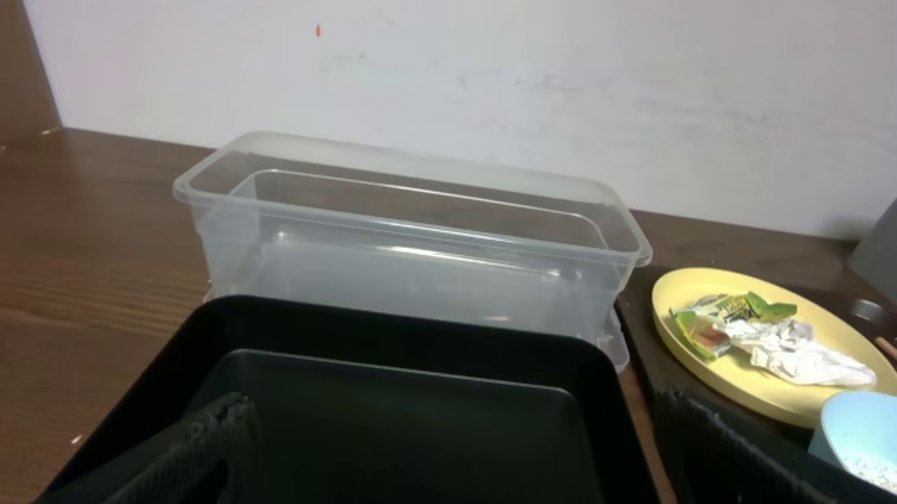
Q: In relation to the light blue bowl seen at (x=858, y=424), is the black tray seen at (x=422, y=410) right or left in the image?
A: left
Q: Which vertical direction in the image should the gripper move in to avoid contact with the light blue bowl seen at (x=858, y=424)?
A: up
